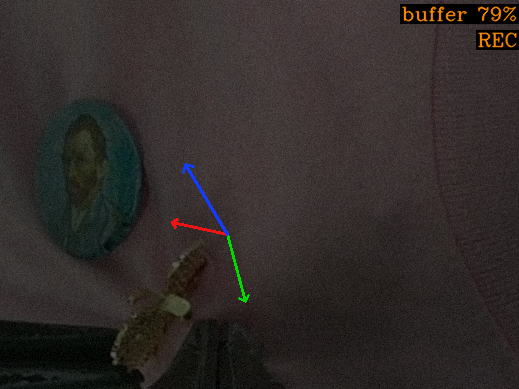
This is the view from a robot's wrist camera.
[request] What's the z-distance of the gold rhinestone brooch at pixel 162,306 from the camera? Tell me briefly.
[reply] The depth is 0.148 meters.
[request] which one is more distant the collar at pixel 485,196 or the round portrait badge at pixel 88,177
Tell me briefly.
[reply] The round portrait badge is deeper.
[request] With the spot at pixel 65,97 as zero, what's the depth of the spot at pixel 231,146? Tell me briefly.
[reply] Approximately -0.035 meters.
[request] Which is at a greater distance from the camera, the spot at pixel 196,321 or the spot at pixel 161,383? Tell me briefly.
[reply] The spot at pixel 196,321 is further away.
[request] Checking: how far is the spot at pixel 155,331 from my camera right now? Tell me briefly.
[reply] About 0.145 meters.
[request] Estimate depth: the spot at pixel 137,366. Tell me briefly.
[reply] Its depth is about 0.141 meters.
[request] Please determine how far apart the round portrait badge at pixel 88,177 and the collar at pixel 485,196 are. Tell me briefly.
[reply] approx 0.106 meters
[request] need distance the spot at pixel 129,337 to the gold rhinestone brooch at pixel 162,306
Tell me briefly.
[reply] 0.011 meters
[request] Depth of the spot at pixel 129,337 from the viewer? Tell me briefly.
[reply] The spot at pixel 129,337 sits about 0.141 meters away.
